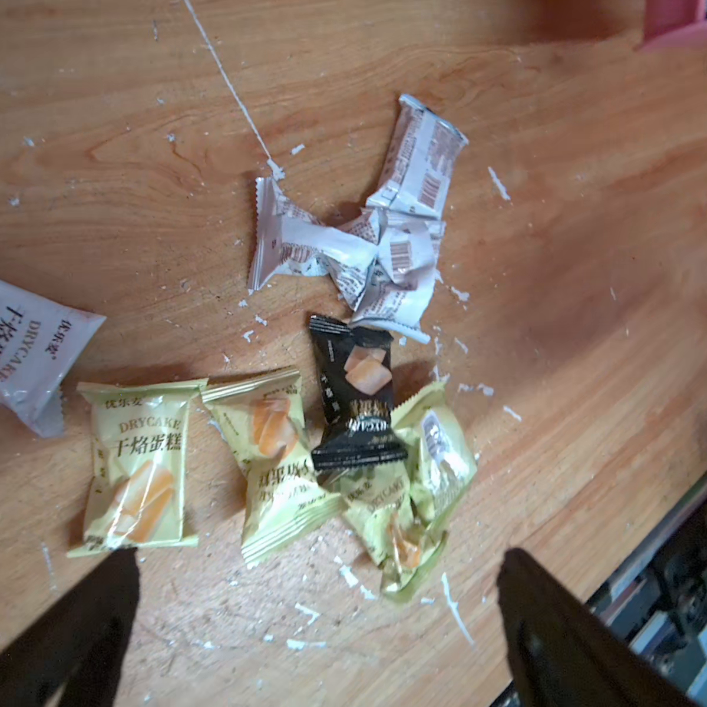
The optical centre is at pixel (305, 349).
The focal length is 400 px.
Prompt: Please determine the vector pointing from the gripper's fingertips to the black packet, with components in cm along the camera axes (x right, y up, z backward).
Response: [2.3, 3.1, -11.3]

